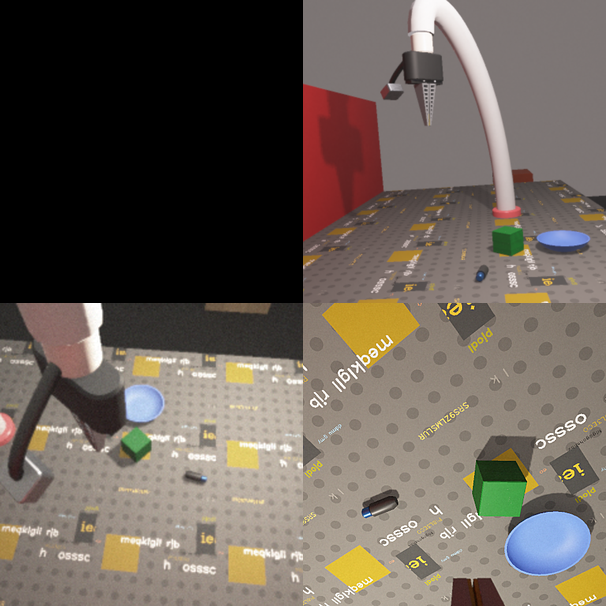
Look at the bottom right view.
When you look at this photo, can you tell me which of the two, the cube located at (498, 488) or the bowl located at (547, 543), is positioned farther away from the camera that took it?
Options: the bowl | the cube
the bowl
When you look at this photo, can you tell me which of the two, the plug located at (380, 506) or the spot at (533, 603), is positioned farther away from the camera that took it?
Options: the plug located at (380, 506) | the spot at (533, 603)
the spot at (533, 603)
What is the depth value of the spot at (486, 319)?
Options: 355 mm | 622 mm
355 mm
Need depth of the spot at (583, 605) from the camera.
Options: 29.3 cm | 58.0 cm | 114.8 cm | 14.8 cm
58.0 cm
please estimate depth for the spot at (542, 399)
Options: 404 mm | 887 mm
404 mm
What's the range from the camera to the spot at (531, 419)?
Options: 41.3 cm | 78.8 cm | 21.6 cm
41.3 cm
